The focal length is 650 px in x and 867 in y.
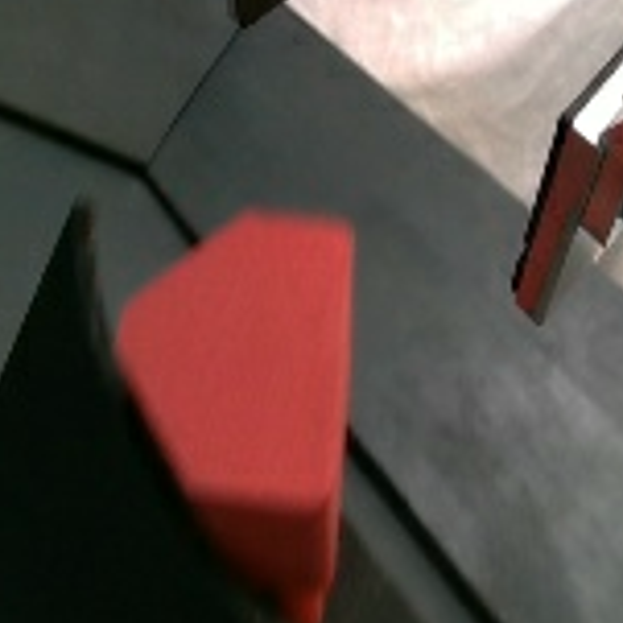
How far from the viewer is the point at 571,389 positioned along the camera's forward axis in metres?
0.38

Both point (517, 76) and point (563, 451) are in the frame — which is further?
point (517, 76)

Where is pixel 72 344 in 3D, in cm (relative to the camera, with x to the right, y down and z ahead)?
(-5.7, 0.6, 15.8)

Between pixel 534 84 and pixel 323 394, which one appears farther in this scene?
pixel 534 84

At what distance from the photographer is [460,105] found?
0.58 metres

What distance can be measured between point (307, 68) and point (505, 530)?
0.34 metres

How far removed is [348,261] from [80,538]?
76 mm

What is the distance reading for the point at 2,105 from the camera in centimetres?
40.2

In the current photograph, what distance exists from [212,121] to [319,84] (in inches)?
3.69

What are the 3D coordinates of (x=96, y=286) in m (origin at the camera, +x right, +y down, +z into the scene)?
(-0.053, -0.005, 0.163)

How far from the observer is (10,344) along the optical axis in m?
0.25

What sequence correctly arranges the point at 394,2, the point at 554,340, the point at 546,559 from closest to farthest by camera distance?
the point at 546,559
the point at 554,340
the point at 394,2

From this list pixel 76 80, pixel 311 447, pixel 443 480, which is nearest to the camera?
pixel 311 447

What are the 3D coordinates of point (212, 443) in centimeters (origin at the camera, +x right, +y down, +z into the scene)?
(-1.9, 1.9, 13.0)

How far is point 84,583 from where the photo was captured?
14.9cm

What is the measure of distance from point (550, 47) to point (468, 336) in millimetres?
253

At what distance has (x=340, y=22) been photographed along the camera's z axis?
0.67 m

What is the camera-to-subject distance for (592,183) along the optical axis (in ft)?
0.34

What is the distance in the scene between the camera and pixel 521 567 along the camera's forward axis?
0.33 m

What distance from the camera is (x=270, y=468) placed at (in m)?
0.13

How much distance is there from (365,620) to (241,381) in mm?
104

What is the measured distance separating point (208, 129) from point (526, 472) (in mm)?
312

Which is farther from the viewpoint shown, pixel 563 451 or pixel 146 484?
pixel 563 451
